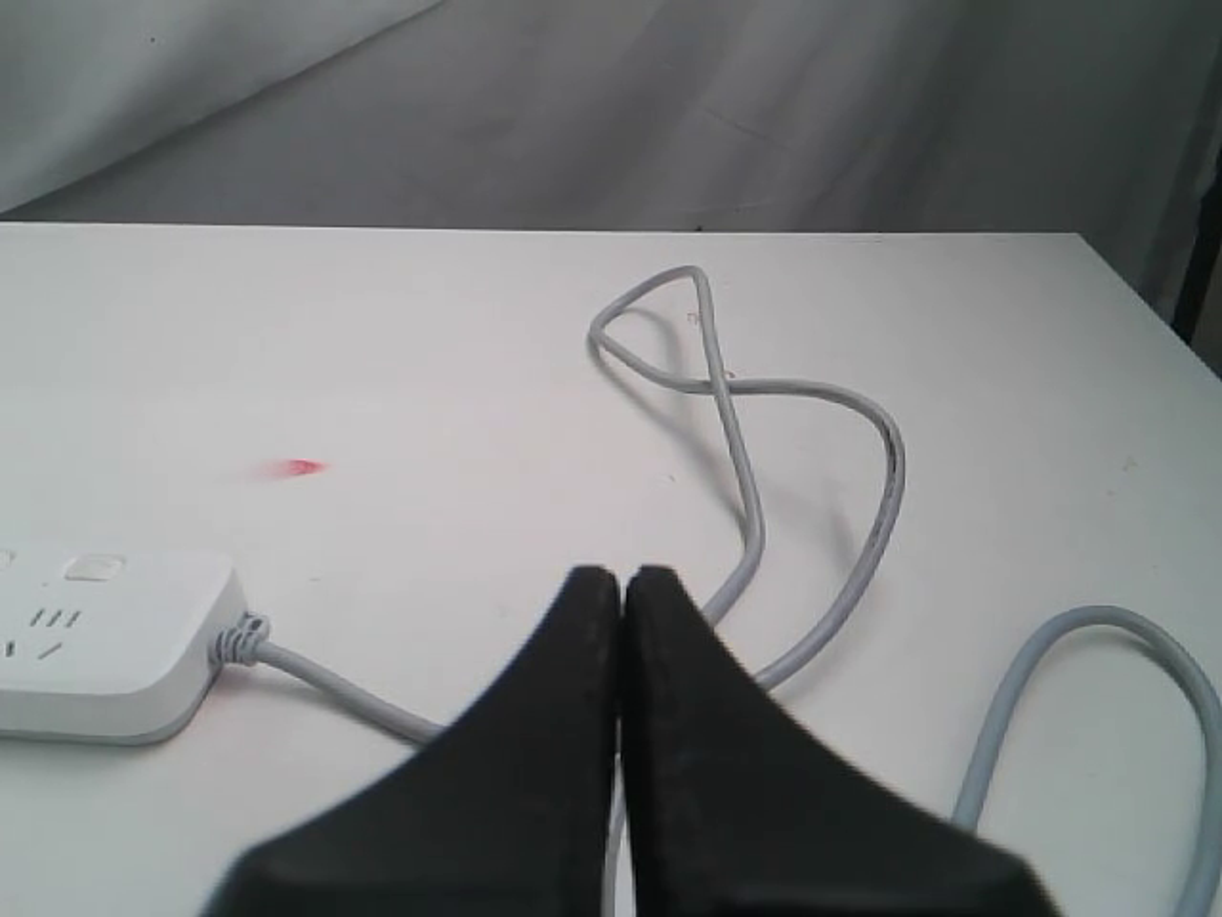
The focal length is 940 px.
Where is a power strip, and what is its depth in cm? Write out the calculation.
Position in the image: (107, 635)
Edge pixels: (116, 741), (124, 552)
Size in pixels = √((124 - 116)² + (741 - 552)²) = 189 px
Real size ≈ 6.9 cm
Distance from the camera = focal length · real size / size in pixels = 940 · 6.9 / 189 = 34.3 cm
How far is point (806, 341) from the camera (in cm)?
54.1
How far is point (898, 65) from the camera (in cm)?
87.8
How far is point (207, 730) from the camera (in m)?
0.32
